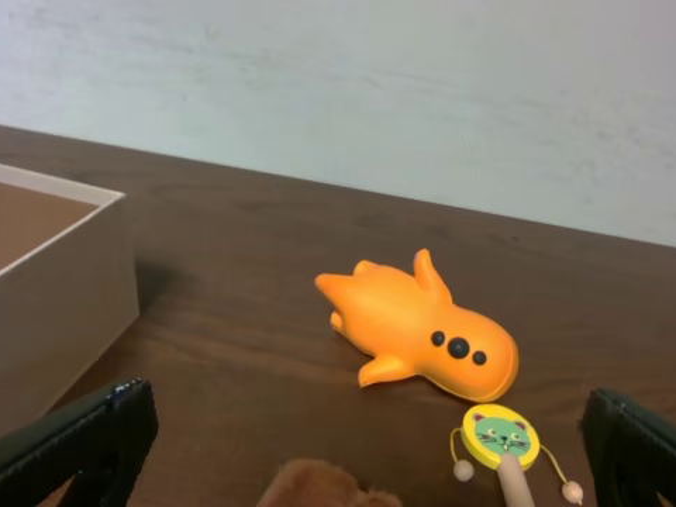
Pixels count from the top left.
depth to the spot at pixel <303, 451>	277mm
camera-to-spot at pixel <664, 182> distance	572mm
the spot at pixel <541, 78> camera distance	527mm
farther-by the spot at pixel <489, 28> vs the spot at pixel <265, 482>	249mm
camera depth of the spot at pixel <182, 73>	570mm
depth reading for the spot at pixel <209, 278>	409mm
3D dist the spot at pixel <182, 73> to the spot at pixel <541, 78>	435mm
est. distance the spot at pixel <209, 278> to the spot at pixel <664, 182>	577mm
